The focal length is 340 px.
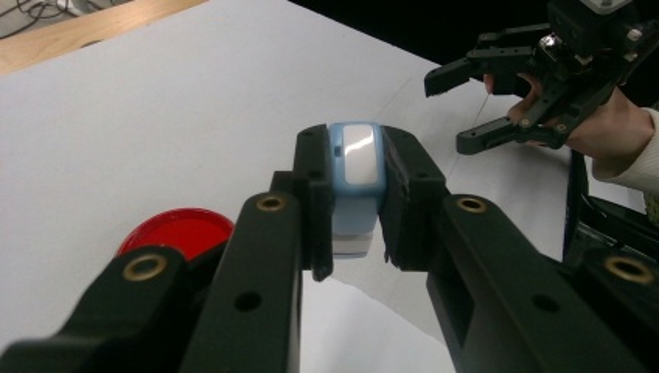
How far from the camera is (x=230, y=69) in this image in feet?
1.201

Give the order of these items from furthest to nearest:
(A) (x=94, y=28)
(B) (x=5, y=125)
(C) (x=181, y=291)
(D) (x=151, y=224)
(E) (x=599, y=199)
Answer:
(E) (x=599, y=199) > (A) (x=94, y=28) > (B) (x=5, y=125) > (D) (x=151, y=224) > (C) (x=181, y=291)

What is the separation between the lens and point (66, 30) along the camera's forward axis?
0.391 m

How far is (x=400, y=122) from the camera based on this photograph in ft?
1.168

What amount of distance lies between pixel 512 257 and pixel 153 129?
0.986 ft

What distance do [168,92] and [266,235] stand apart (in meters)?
0.310

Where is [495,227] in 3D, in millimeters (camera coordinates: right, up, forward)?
(35, -9, 71)

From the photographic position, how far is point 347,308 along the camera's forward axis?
0.212m

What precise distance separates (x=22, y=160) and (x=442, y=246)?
306mm

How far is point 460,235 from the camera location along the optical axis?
69 millimetres

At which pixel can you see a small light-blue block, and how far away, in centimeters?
(355,179), 10.0 centimeters

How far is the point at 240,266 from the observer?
0.060 meters

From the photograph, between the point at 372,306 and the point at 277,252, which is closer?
the point at 277,252

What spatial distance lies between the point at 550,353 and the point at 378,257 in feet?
0.671

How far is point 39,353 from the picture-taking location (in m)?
0.040

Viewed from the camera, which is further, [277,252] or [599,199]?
[599,199]

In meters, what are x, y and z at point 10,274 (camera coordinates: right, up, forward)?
(-0.188, -0.052, 0.198)

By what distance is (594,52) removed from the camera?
23.6 centimetres
